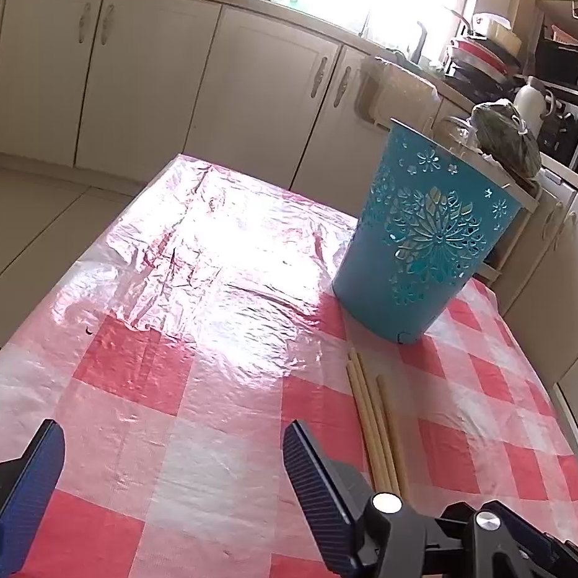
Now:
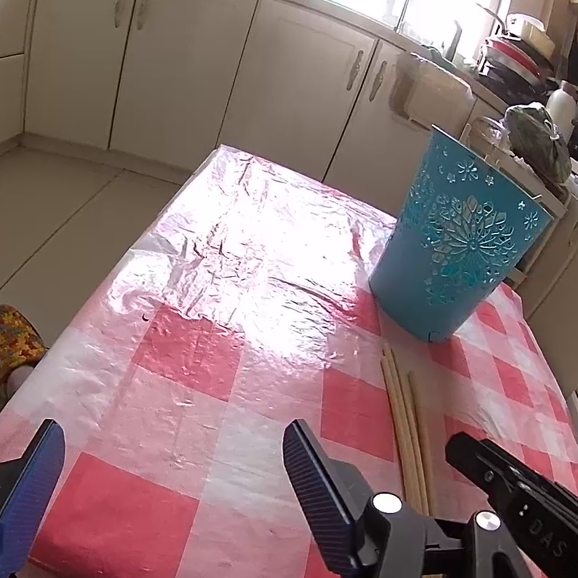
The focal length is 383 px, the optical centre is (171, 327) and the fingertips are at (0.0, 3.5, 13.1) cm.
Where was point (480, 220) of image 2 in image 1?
[445, 212]
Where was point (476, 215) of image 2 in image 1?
[440, 207]
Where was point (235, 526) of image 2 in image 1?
[184, 549]
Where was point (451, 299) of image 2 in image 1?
[420, 297]
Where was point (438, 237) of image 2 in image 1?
[401, 233]
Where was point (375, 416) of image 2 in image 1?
[341, 424]
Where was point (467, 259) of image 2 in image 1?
[434, 254]
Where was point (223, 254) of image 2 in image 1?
[175, 263]
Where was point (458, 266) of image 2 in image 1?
[424, 261]
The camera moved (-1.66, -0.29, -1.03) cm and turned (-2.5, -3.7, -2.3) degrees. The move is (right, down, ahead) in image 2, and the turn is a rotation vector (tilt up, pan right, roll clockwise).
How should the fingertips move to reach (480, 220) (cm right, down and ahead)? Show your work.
Same point in image 1: (445, 212)
Lens distortion: too large to triangulate
Estimated depth ~ 19.5 cm
Right of the camera ~ 21.8 cm
Down from the camera ~ -7.5 cm
From the fingertips = (right, down, depth) - fingertips = (21.8, -7.5, 19.5) - (0.0, 3.5, 13.1) = (21.8, -11.0, 6.4) cm
Would the fingertips close on that exact spot? no
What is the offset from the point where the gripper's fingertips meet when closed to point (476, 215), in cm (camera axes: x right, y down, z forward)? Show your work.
Same point in image 1: (440, 207)
Lens distortion: too large to triangulate
Estimated depth ~ 19.6 cm
Right of the camera ~ 21.4 cm
Down from the camera ~ -7.8 cm
From the fingertips = (right, down, depth) - fingertips = (21.4, -7.8, 19.6) - (0.0, 3.5, 13.1) = (21.4, -11.3, 6.5) cm
Would the fingertips close on that exact spot? no
